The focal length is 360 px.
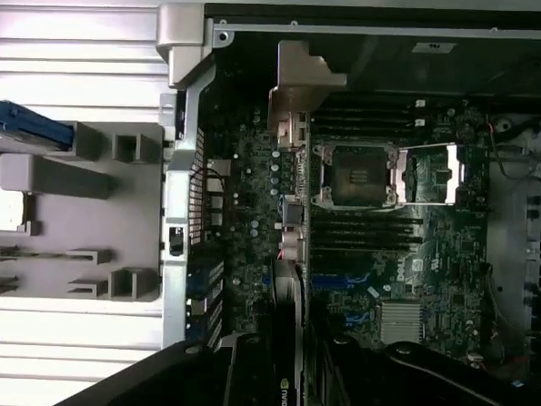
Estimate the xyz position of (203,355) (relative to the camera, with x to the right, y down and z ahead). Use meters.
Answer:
(-0.019, 0.042, 0.098)

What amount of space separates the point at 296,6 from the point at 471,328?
1.196 ft

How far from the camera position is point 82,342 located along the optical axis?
412mm

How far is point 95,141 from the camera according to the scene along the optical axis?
0.41 metres

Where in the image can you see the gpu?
(291, 287)

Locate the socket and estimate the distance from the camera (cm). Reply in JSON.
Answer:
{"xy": [355, 175], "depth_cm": 39.1}

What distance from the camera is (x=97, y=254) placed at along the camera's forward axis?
0.39m

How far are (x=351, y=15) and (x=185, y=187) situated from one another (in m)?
0.17

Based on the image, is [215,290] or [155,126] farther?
[155,126]

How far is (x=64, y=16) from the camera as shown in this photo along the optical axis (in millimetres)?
430

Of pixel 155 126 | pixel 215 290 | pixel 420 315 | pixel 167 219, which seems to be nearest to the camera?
pixel 167 219

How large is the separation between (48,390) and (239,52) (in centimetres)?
43.3

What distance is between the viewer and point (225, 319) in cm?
39.3

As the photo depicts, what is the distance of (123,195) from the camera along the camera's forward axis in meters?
0.41

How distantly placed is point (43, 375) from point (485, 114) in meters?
0.59

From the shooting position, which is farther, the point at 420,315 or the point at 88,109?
the point at 88,109

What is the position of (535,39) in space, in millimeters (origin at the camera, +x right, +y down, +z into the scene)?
(184, -114, 249)

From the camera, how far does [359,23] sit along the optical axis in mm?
248

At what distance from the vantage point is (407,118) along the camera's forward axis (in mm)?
389
